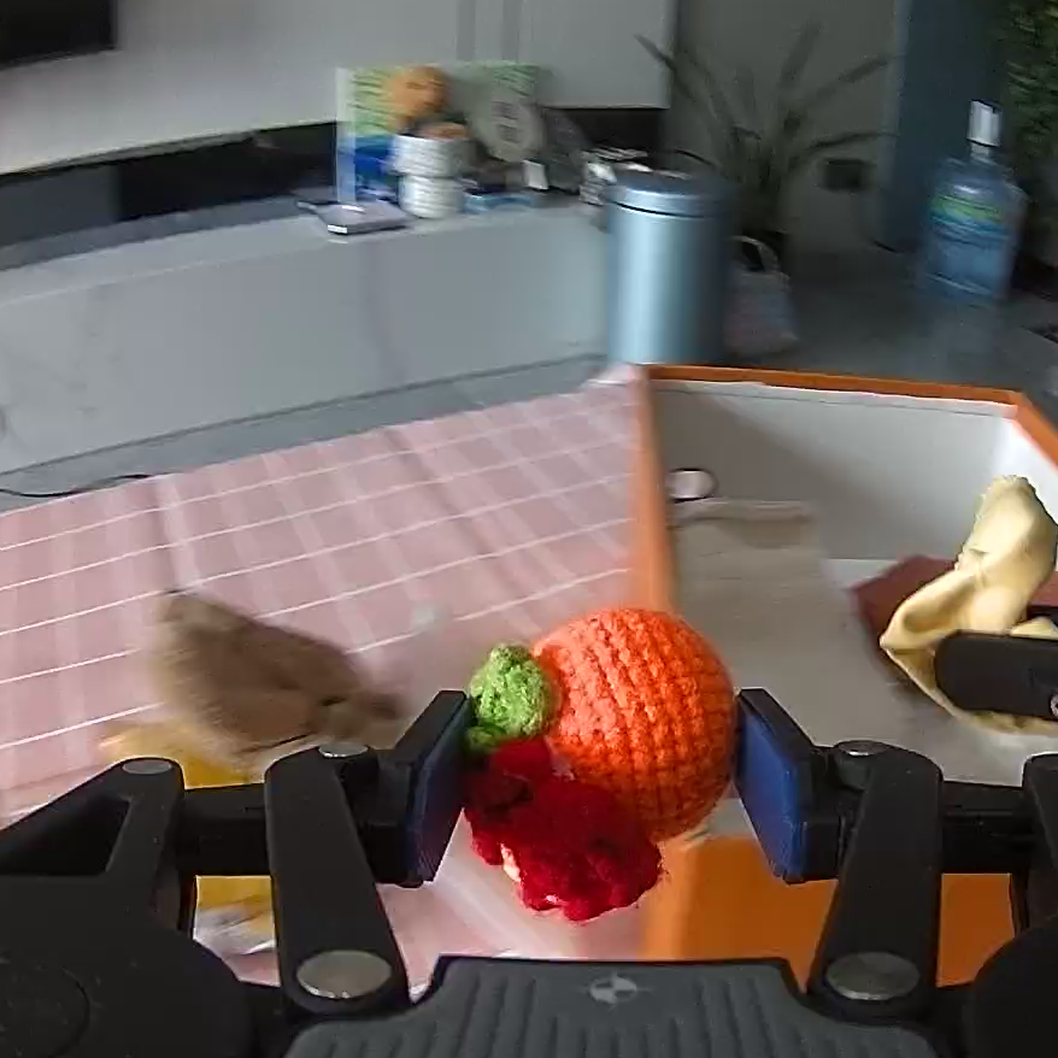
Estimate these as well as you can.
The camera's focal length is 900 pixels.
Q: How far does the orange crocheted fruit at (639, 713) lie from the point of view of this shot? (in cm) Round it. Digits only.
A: 13
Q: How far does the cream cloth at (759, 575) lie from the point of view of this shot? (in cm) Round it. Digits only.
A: 38
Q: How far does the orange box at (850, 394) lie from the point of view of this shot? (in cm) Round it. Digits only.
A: 45
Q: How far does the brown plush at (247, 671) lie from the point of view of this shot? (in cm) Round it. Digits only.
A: 28
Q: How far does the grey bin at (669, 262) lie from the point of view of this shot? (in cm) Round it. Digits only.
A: 158
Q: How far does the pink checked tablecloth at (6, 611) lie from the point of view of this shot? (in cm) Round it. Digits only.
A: 42
